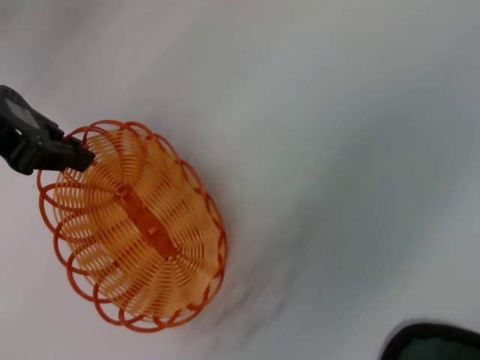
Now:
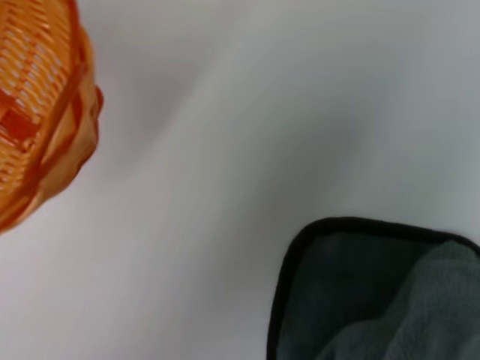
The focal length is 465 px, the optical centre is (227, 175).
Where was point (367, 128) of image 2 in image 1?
[459, 248]
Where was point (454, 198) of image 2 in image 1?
out of view
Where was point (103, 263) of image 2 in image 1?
[218, 337]
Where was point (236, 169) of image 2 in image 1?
[339, 270]
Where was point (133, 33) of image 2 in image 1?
[259, 143]
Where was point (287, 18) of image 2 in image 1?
[393, 145]
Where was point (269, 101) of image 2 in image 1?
[373, 214]
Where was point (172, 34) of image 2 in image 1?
[292, 148]
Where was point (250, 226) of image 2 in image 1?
[348, 321]
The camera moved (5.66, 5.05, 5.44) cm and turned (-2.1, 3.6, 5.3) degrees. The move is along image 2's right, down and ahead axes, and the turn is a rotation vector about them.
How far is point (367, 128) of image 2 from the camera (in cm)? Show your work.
Same point in image 1: (459, 248)
Lens distortion: small
Without the rotation = (459, 248) rotated by (2.1, -3.6, -5.3) degrees = (427, 209)
Parallax in y = 209 - 128 = 81 px
Pixels from centre = 209 - 175 = 34 px
Depth = (focal length × move down - pixels from centre × move ahead) / parallax = (465 × 5.05 - 34 × 5.44) / 81 = (2348.25 - 184.96) / 81 = 2163.29 / 81 = 26.7 cm
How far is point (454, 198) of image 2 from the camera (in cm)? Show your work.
Same point in image 1: out of view, so can't triangulate
Estimated depth ≈ 25.9 cm
